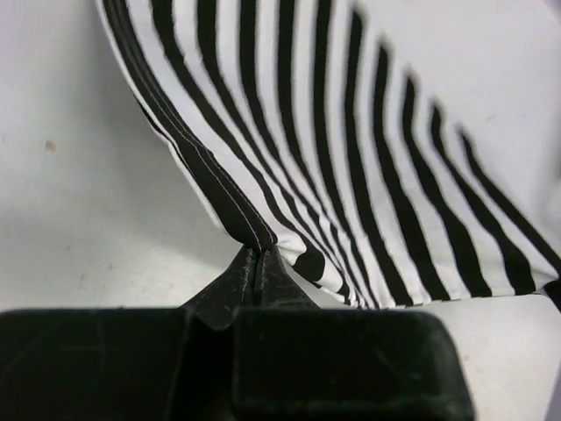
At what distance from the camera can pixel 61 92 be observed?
0.861 ft

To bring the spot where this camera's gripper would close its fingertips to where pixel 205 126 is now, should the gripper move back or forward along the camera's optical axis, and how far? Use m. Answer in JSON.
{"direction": "forward", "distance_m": 0.139}

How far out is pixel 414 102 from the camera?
1.332 ft

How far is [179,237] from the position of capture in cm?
31.0

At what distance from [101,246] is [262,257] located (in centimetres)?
21.1

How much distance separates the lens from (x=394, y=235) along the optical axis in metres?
0.39

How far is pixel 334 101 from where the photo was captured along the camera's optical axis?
0.35 meters

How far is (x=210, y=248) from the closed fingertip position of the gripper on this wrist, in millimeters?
183

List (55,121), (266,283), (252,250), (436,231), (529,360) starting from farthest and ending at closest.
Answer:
(529,360) → (436,231) → (55,121) → (252,250) → (266,283)

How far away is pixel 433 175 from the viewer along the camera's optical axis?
1.377 feet

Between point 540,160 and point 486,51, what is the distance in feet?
0.68

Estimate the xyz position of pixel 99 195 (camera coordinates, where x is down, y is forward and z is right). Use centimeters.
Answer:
(-1.5, 28.0, -14.2)

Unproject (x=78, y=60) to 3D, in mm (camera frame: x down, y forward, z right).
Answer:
(-119, 266, -153)

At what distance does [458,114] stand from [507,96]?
0.11 metres

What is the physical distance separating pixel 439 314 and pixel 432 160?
0.697 ft

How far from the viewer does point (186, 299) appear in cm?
31.8

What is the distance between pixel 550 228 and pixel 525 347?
20.2cm

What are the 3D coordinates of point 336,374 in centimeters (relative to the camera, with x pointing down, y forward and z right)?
(1.5, 3.1, 0.6)

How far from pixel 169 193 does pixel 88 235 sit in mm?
73

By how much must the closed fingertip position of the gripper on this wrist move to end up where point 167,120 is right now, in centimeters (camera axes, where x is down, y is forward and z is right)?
(-9.3, 13.1, -8.1)

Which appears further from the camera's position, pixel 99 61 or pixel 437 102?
pixel 437 102

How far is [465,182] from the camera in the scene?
17.93 inches

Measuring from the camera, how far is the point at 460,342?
0.49 meters

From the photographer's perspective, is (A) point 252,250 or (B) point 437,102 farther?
(B) point 437,102

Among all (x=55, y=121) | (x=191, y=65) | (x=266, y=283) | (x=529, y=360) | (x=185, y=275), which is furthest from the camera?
(x=529, y=360)

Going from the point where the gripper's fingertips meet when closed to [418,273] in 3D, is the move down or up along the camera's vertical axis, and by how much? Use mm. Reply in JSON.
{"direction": "down", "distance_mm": 53}

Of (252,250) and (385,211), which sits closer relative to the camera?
(252,250)
